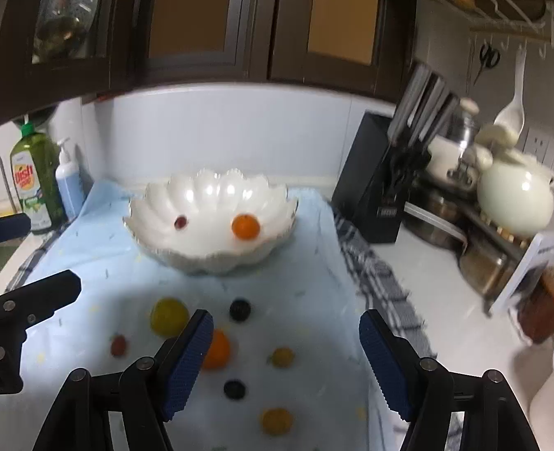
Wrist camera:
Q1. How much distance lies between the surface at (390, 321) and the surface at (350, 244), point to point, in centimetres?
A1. About 17.3 centimetres.

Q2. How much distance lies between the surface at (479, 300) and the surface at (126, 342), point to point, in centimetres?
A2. About 55.7 centimetres.

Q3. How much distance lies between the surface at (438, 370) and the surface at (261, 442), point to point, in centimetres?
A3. About 19.3 centimetres.

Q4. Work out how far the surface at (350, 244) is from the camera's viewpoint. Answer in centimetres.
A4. Depth: 44.6 centimetres.

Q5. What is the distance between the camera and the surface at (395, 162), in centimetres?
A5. 34.8 centimetres or so.

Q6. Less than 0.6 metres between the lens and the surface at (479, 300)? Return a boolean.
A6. true

